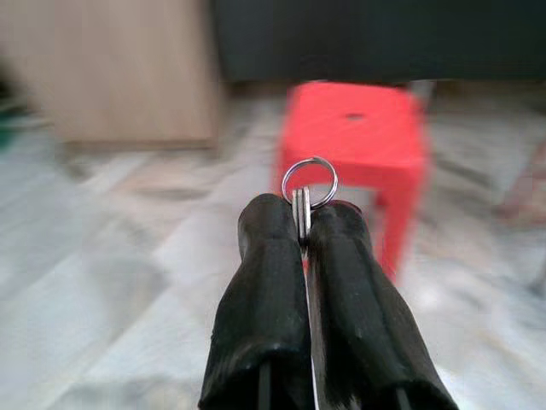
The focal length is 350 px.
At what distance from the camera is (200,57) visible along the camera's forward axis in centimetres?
103.5

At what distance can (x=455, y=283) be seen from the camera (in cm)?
93.7

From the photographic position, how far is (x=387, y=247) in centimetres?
75.8

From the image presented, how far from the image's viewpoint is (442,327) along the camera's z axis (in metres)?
0.867

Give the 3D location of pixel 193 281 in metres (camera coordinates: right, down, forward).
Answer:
(-0.228, 0.214, 0.963)

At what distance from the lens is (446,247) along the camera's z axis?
1010 millimetres

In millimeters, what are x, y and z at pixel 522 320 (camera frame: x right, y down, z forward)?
(636, 297, 876)

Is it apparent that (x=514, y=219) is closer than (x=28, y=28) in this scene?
Yes

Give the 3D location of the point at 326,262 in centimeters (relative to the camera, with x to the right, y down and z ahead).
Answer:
(1.1, 1.2, 7.1)

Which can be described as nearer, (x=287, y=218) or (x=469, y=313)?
(x=287, y=218)

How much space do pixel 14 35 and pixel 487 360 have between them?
4.952ft

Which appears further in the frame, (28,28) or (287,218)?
(28,28)

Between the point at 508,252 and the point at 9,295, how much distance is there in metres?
1.422

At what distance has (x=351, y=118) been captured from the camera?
2.360ft

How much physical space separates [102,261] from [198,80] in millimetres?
614

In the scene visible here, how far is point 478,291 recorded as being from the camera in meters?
0.921

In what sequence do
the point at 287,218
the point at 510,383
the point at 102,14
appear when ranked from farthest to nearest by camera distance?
the point at 102,14 → the point at 510,383 → the point at 287,218

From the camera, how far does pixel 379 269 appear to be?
69 mm

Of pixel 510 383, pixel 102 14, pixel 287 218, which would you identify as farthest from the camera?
pixel 102 14

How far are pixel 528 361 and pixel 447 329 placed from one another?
190mm

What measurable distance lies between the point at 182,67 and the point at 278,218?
105.8 centimetres

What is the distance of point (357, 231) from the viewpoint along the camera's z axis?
0.087 m

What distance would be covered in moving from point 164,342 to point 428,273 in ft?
2.393
